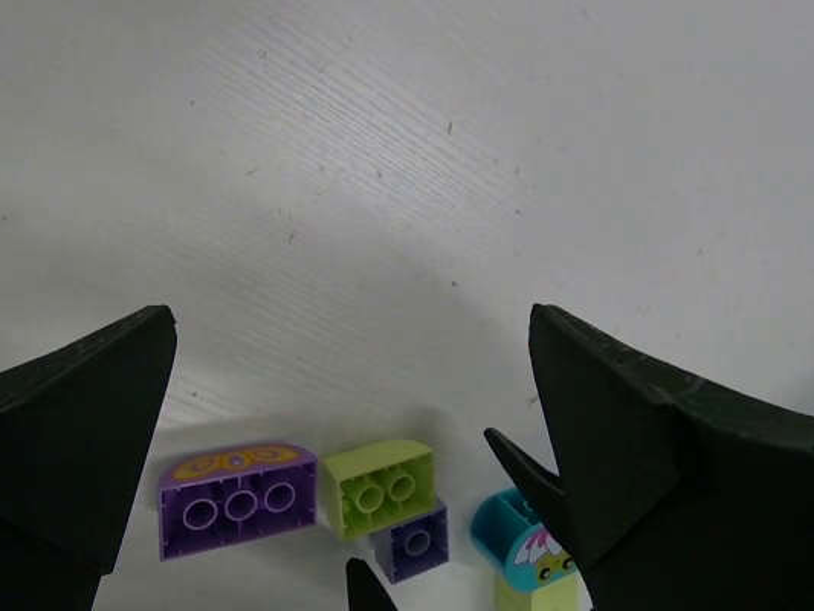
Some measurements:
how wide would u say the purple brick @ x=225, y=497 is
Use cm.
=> 3.7 centimeters
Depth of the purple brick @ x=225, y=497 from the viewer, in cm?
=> 23.5 centimeters, roughly.
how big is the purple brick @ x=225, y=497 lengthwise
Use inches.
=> Roughly 2.4 inches.
